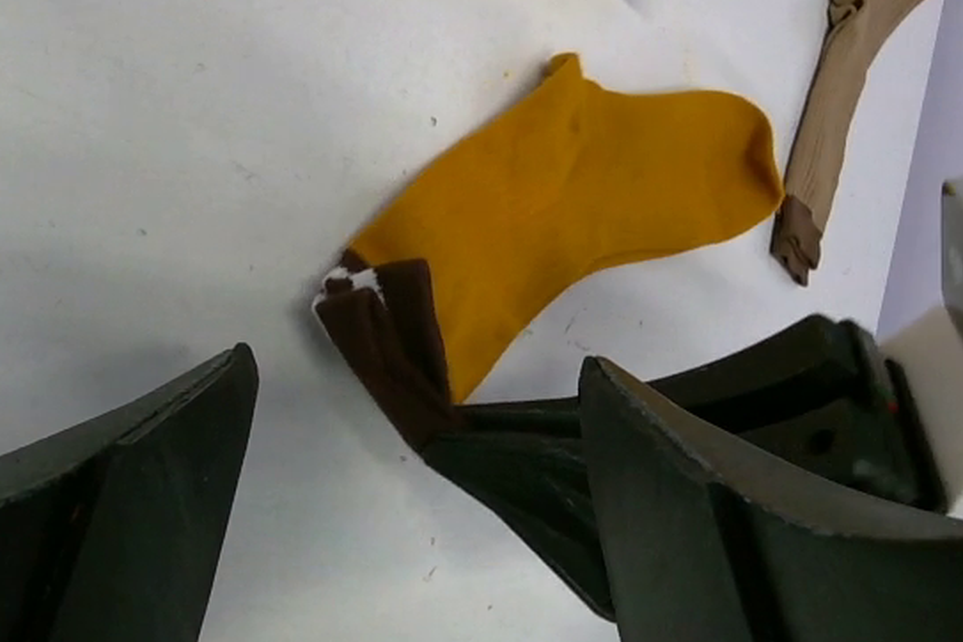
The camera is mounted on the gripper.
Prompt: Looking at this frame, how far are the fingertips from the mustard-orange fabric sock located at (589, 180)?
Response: I estimate 18.5 cm.

